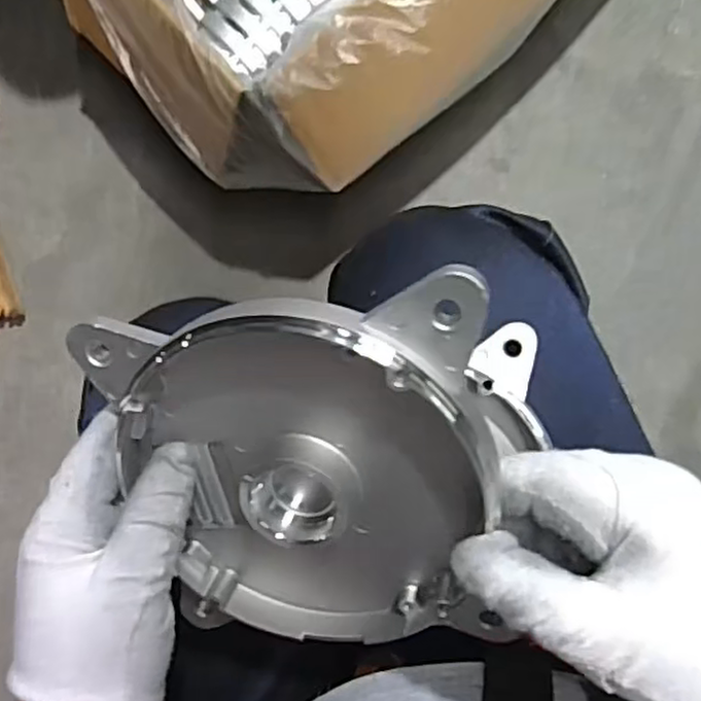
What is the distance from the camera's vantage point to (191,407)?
263 millimetres

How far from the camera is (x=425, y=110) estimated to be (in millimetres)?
650

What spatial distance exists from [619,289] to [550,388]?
0.459 metres

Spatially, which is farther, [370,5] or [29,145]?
[29,145]

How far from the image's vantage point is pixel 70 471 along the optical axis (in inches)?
10.02

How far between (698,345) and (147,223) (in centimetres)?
58.7

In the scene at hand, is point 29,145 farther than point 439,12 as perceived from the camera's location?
Yes

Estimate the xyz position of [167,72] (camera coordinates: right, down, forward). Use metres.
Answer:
(-0.159, -0.232, 0.649)

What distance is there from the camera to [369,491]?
0.844 ft

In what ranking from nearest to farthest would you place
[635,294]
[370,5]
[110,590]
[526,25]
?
1. [110,590]
2. [370,5]
3. [526,25]
4. [635,294]

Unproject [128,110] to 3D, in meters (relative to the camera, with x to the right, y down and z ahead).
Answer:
(-0.244, -0.254, 0.814)

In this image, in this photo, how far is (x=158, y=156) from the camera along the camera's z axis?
808 mm

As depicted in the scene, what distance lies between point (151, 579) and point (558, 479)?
0.144 metres

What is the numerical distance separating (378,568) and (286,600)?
45 millimetres

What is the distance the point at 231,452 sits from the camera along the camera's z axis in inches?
10.30

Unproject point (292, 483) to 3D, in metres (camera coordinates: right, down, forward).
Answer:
(-0.023, 0.052, 0.269)

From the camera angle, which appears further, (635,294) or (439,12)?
(635,294)

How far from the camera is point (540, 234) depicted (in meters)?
0.418

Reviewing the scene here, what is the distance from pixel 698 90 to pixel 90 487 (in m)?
0.709

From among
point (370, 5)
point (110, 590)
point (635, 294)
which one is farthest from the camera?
point (635, 294)

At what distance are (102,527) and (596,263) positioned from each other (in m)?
0.646

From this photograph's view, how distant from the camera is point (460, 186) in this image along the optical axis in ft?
2.562

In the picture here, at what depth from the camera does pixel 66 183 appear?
811 mm
